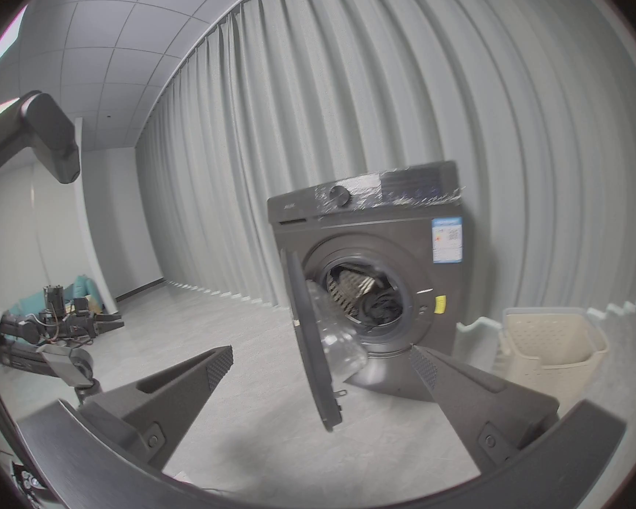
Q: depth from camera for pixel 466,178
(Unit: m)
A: 0.718 metres
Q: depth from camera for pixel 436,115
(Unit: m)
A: 0.682 metres
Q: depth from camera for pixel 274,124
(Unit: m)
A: 1.077 metres
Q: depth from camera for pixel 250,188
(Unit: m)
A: 1.325 metres
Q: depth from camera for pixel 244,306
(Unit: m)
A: 1.738 metres
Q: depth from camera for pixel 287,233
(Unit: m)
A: 0.644 metres
